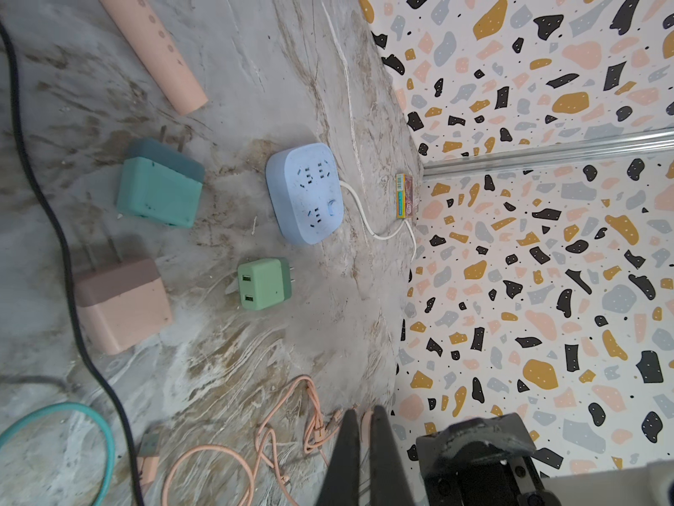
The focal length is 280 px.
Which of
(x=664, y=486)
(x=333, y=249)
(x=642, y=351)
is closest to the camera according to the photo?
(x=664, y=486)

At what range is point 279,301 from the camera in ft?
0.922

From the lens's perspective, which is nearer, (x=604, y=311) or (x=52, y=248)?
(x=52, y=248)

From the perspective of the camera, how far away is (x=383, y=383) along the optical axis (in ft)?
1.874

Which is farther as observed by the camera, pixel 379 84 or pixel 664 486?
pixel 379 84

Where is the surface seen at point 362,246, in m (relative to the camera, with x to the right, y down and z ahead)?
(0.045, -0.008, 0.480)

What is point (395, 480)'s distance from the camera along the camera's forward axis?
0.062m

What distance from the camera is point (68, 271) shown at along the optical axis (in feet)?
0.578

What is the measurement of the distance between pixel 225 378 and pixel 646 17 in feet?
2.460

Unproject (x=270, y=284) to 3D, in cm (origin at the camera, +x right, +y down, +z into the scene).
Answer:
(-6.1, 2.8, 27.2)

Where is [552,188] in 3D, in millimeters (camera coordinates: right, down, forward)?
(539, -149, 670)

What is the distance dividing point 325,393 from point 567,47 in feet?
2.213

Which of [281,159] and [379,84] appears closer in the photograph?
[281,159]

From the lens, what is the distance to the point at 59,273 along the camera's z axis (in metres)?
0.175

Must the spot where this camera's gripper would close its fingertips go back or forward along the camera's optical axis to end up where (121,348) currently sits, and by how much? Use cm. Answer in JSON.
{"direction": "forward", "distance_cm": 8.5}

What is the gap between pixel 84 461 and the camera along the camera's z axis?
0.182m

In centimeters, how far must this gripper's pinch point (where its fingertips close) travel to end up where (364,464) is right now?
49.9

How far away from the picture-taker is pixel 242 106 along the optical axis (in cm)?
27.5

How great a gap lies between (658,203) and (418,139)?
1.786ft

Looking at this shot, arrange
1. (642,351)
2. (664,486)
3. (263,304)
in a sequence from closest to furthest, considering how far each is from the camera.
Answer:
(664,486) < (263,304) < (642,351)

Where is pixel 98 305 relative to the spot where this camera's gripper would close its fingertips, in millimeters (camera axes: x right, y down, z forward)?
(-139, -26, 74)

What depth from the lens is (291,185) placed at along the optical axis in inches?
11.35

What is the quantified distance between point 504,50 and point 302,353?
1.968ft

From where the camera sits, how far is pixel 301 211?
30.2cm

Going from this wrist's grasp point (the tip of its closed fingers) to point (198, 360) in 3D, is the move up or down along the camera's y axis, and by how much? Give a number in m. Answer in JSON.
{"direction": "down", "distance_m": 0.030}

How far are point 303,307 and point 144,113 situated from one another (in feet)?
0.749

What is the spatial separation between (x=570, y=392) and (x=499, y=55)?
0.639 metres
